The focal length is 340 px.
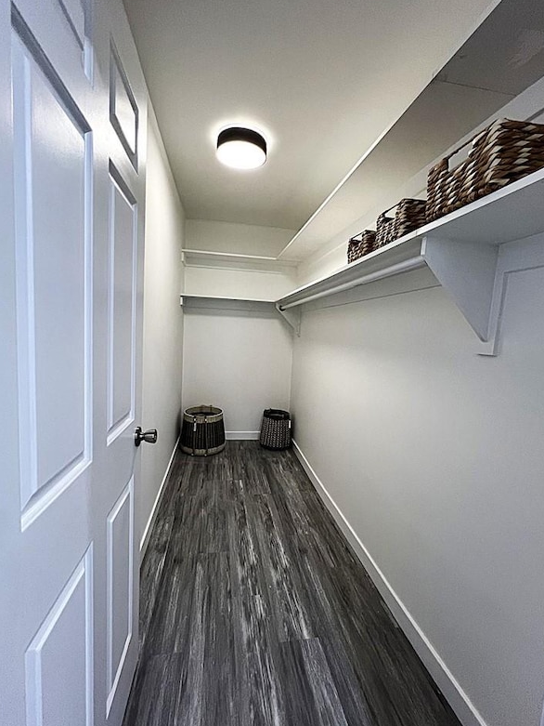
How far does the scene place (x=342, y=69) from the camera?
148 cm

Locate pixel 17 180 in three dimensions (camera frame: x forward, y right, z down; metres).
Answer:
(0.47, -0.35, -0.25)

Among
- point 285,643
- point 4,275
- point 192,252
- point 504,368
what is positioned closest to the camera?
point 4,275

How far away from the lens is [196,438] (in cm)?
343

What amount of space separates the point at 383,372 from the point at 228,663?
1477mm

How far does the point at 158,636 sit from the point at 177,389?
2259mm

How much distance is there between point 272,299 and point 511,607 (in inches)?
126

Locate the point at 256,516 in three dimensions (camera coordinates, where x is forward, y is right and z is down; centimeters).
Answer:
(244, -11, 110)

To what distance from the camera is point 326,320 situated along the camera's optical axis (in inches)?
116

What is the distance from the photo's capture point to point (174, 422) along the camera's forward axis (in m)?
3.34

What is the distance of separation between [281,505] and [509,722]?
1731 millimetres

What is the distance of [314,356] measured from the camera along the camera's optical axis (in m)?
3.22

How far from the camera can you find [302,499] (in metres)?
2.72

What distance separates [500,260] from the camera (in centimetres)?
115

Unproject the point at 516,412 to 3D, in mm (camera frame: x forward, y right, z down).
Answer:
(1049, 747, 152)

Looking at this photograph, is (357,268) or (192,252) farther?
(192,252)

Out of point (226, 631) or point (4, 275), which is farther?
point (226, 631)

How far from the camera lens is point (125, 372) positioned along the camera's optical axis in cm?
108

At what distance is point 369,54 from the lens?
4.56 feet

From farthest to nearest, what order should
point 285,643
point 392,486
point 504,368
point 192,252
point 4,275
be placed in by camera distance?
1. point 192,252
2. point 392,486
3. point 285,643
4. point 504,368
5. point 4,275

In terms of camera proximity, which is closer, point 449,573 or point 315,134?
point 449,573

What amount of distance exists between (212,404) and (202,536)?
190 cm

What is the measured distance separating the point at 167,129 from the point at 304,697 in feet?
9.09
